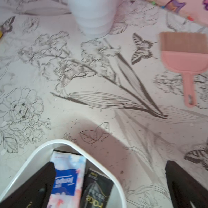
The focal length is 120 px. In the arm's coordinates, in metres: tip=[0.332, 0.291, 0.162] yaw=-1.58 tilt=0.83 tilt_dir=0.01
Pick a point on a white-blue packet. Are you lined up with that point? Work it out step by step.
White-blue packet: at (66, 173)
Where the gripper would land if it went straight down: (112, 157)
Offset right in the picture ≈ -0.069 m
Offset up in the picture ≈ -0.019 m
Picture right, in the arm's axes = (cos(yaw), sin(yaw)) = (cos(-1.58), sin(-1.58)) = (-0.009, -1.000)
Picture up, in the arm's axes = (-sin(yaw), cos(yaw)) = (1.000, -0.009)
Move = offset right × picture right + offset up × picture up = -0.069 × (-0.009, -1.000) + (-0.019) × (1.000, -0.009) = (-0.018, 0.069) m
Target = tip + move = (0.332, 0.291) + (-0.018, 0.069) = (0.314, 0.360) m
Distance to move = √((-0.018)² + 0.069²) = 0.071 m
Lined up (within 0.02 m)? 0.071 ≥ 0.02, so no
